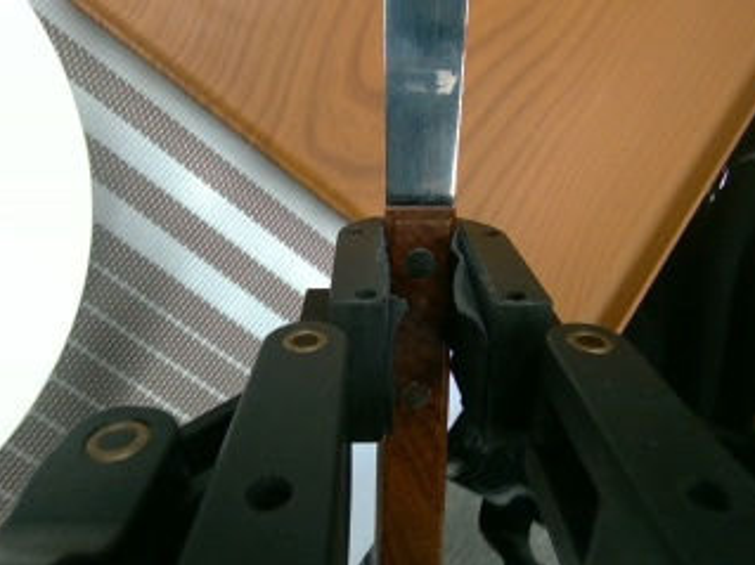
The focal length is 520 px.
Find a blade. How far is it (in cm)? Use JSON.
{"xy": [429, 121], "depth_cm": 9.0}
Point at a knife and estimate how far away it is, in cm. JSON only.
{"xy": [405, 455], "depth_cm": 10.6}
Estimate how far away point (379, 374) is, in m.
0.08
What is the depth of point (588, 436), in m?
0.06
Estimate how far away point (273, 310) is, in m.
0.19
